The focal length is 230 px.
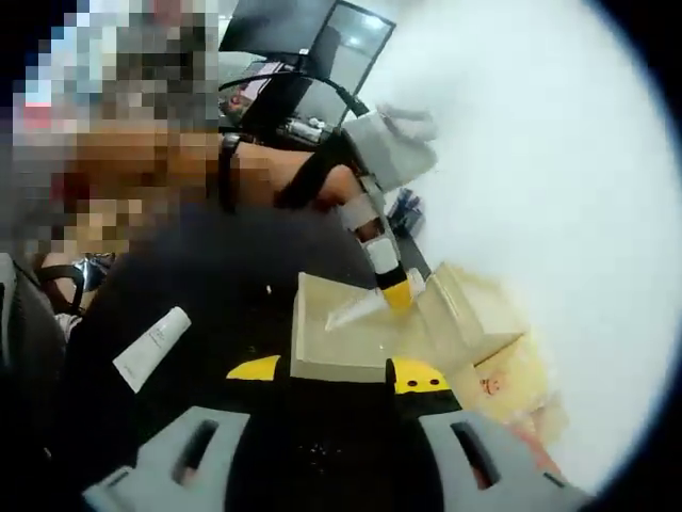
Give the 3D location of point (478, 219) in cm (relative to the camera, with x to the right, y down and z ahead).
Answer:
(34.9, -8.8, 47.8)

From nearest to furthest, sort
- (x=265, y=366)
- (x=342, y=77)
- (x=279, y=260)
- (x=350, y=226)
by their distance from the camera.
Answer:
(x=265, y=366) → (x=350, y=226) → (x=279, y=260) → (x=342, y=77)

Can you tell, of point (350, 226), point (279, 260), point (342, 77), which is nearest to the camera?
point (350, 226)

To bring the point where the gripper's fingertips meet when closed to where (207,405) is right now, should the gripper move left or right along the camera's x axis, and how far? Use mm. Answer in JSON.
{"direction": "left", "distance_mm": 58}

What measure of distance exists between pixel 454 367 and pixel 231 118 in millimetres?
791

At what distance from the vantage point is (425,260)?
0.642 m

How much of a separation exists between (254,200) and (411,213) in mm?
572

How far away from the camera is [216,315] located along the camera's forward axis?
9.89 inches

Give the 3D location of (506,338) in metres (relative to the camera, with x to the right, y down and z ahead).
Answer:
(0.248, 0.124, 0.247)

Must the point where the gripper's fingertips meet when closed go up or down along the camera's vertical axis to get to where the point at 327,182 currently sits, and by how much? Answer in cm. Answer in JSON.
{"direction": "up", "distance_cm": 10.7}

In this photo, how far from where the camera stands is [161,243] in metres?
0.281

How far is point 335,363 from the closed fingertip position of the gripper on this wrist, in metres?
0.109

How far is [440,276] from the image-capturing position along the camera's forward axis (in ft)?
1.014

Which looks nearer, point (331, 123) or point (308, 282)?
point (308, 282)

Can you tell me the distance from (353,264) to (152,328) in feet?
1.256

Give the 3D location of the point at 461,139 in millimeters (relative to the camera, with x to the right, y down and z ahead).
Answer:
(389, -365, 566)

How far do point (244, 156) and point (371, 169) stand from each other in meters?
0.100

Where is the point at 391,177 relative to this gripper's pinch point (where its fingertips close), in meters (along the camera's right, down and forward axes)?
(0.028, -0.112, 0.030)

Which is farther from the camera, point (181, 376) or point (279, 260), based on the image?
point (279, 260)

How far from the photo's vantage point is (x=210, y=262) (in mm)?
307

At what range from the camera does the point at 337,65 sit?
5.828 feet

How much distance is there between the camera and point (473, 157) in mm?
515

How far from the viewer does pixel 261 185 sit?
165 millimetres

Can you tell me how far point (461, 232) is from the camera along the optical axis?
52.6cm

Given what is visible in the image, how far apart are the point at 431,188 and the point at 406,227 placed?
16.3 centimetres

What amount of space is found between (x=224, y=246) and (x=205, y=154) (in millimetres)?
223

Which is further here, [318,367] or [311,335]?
[311,335]
